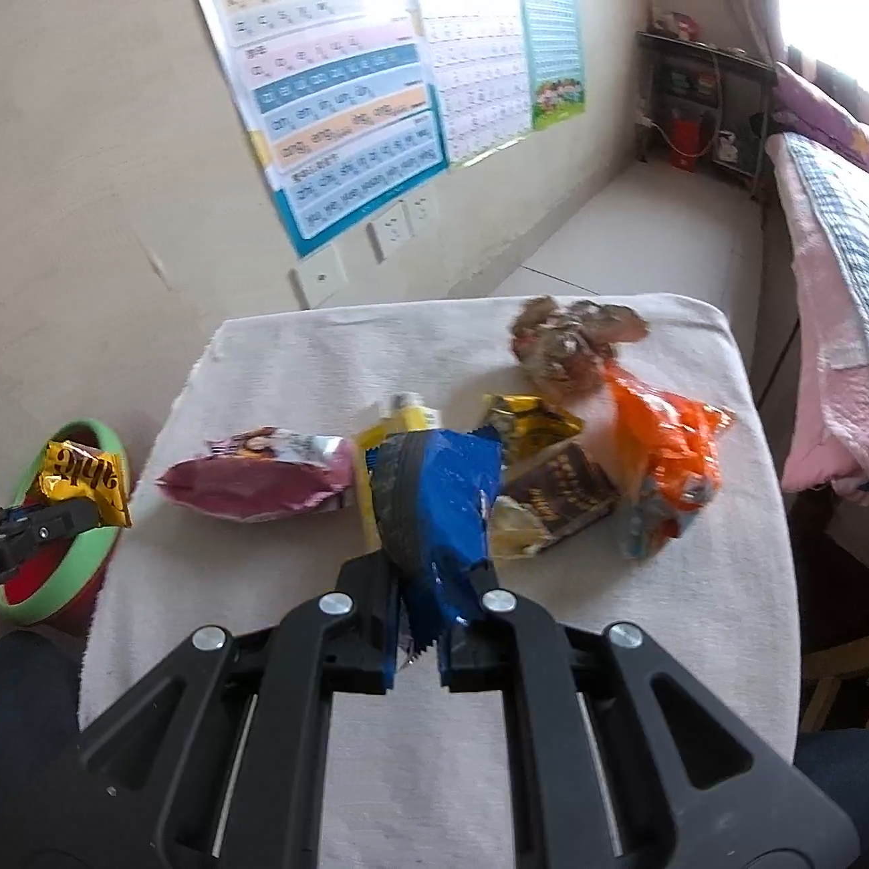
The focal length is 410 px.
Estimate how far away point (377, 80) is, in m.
0.505
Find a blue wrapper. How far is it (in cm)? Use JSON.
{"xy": [440, 509], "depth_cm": 9.2}
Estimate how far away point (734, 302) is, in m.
0.913
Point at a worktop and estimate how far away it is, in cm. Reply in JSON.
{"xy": [419, 758], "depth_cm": 17.4}
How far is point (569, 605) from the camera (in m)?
0.213
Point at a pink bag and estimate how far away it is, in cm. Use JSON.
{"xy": [266, 482], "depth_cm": 24.9}
